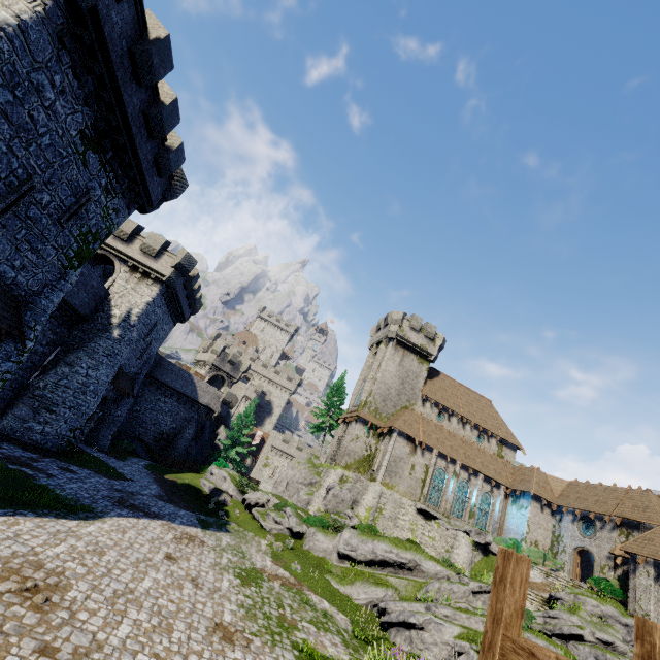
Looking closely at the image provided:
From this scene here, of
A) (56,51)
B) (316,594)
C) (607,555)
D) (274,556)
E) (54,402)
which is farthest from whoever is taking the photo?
(607,555)

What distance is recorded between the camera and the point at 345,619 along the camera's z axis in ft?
51.2

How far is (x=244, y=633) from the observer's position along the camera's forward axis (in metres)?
10.2

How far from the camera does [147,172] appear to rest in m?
16.7

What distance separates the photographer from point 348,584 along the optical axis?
1931 cm

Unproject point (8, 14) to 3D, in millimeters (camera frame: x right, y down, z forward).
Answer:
(-8670, -8503, 8906)

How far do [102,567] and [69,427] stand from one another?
1692cm

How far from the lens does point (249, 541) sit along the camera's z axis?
68.4 ft

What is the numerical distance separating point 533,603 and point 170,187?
3698 cm

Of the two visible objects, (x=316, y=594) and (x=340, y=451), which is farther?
(x=340, y=451)

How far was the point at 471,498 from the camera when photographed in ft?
115

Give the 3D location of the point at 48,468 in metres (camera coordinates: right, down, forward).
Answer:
(-15.20, 7.50, 17.84)

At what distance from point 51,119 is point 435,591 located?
84.8 ft

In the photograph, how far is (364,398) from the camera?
39000 mm

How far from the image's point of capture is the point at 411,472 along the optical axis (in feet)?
111

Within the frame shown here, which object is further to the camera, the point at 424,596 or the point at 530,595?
the point at 530,595

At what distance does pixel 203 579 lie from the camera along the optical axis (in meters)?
12.5

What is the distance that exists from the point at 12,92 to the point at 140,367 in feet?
88.7

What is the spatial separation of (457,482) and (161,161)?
124 feet

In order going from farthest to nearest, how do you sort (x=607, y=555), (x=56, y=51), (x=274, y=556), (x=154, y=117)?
1. (x=607, y=555)
2. (x=274, y=556)
3. (x=154, y=117)
4. (x=56, y=51)

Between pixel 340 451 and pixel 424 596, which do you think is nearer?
pixel 424 596

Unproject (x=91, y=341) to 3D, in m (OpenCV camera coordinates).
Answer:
(-17.79, 0.88, 24.59)

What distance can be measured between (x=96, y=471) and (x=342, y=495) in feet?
66.4
